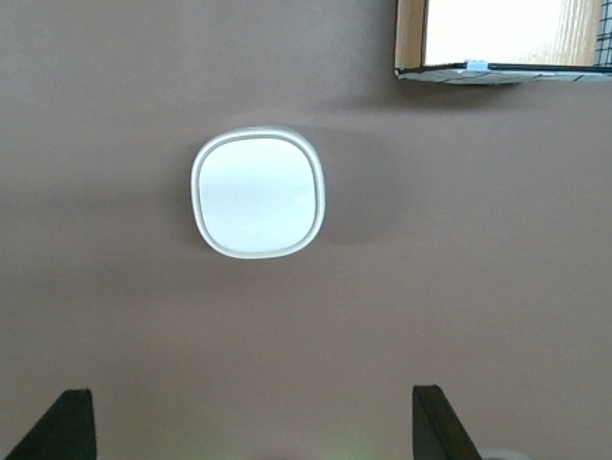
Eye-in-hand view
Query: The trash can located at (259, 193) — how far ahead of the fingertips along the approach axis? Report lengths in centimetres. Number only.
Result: 39
